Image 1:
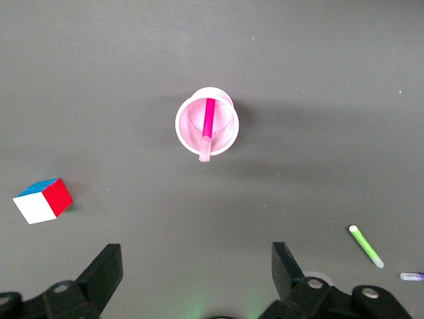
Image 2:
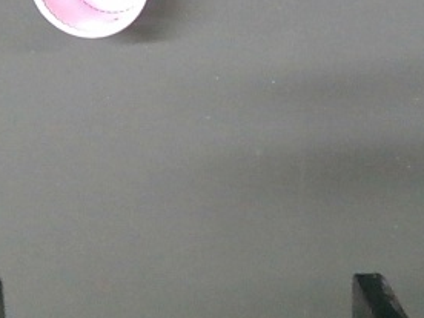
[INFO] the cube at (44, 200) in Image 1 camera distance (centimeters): 48
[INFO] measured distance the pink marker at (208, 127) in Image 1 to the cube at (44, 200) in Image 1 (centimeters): 34
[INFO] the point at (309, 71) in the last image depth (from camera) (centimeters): 55
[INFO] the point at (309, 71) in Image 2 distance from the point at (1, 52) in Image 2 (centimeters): 29
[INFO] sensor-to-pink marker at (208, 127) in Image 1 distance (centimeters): 40
